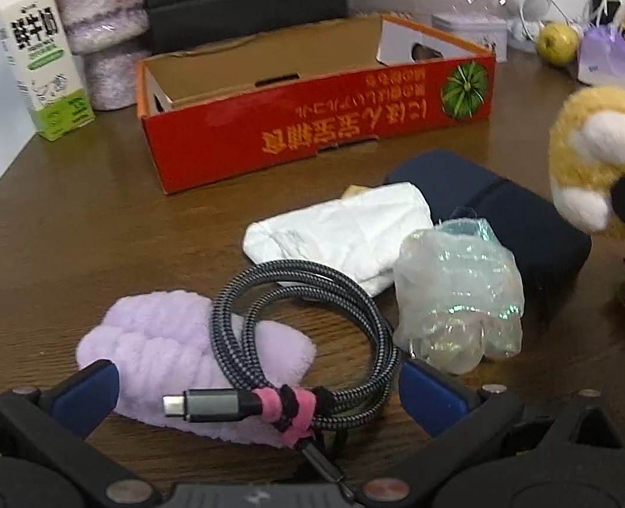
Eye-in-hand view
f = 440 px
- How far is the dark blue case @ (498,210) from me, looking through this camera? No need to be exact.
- 0.24 metres
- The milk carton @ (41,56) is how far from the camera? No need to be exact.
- 0.43 metres
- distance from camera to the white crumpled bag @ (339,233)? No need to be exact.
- 0.25 metres
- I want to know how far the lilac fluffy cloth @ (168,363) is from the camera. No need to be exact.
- 0.17 metres
